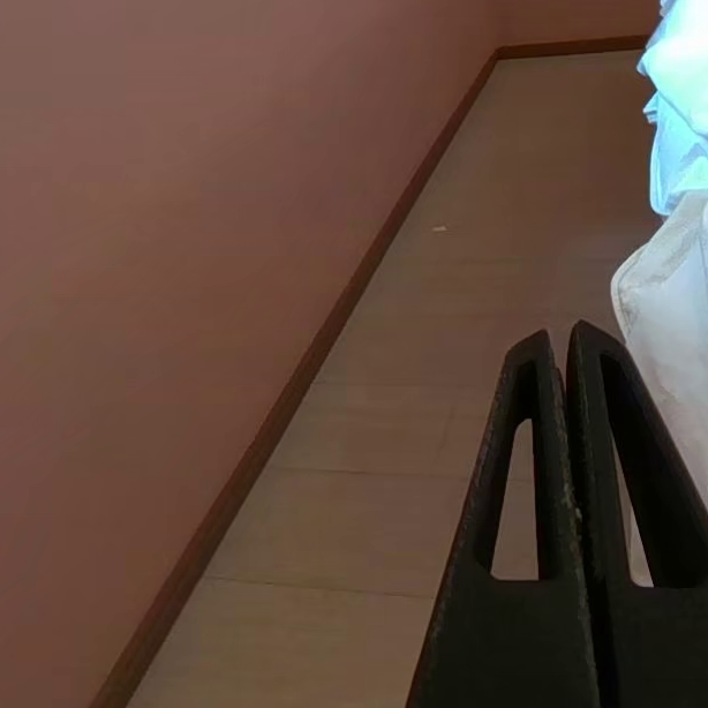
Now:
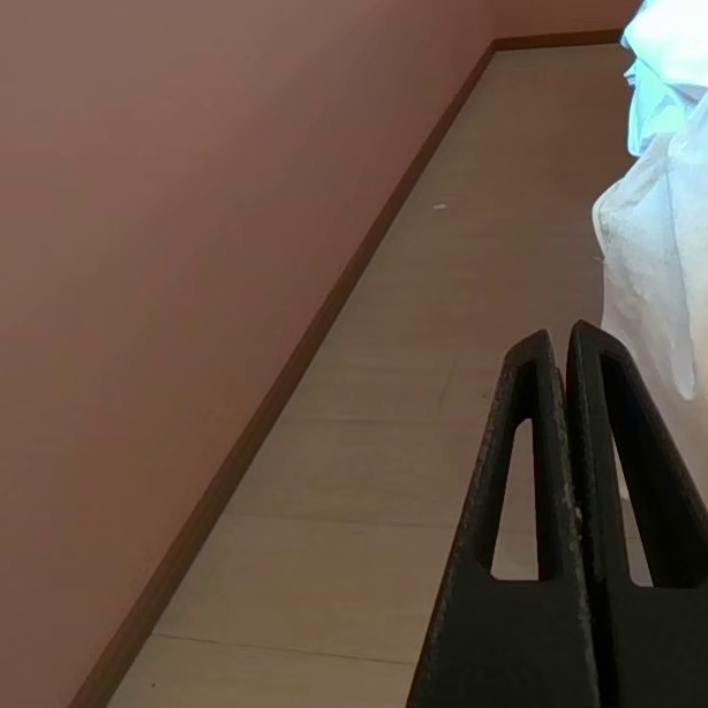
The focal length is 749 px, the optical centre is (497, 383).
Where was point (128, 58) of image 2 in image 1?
[94, 86]
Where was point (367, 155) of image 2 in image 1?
[363, 176]
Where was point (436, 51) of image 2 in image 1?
[437, 63]
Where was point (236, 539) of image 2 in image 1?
[216, 606]
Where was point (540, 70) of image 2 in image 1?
[545, 81]
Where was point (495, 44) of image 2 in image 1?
[498, 52]
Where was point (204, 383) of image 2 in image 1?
[182, 435]
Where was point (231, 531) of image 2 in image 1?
[210, 596]
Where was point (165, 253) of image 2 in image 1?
[137, 297]
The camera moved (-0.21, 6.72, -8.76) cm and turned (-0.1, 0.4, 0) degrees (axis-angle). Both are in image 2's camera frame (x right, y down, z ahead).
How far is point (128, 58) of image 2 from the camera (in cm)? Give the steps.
Same point in image 1: (94, 86)
Lens distortion: small
Corrected for the turn = (94, 86) rotated by (0.1, -0.4, 0) degrees = (87, 83)
Shift in x = 87 − 128 = -41 px
Pixels from centre = 87 − 497 = -410 px
Depth = (focal length × move right − pixels from centre × move ahead) / shift = (749 × (-0.21) − (-410) × (-8.76)) / (-41) = (-157.29 − 3591.6) / (-41) = -3748.89 / (-41) = 91.4 cm
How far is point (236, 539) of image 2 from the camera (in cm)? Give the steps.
Same point in image 1: (216, 606)
Lens distortion: small
Corrected for the turn = (216, 606) rotated by (0.1, -0.4, 0) degrees = (210, 605)
Shift in y = 605 − 539 = 66 px
Pixels from centre = 605 − 383 = 222 px
Depth = (focal length × move down − pixels from centre × move ahead) / shift = (749 × 6.72 − 222 × (-8.76)) / 66 = (5033.28 − (-1944.72)) / 66 = 6978 / 66 = 105.7 cm
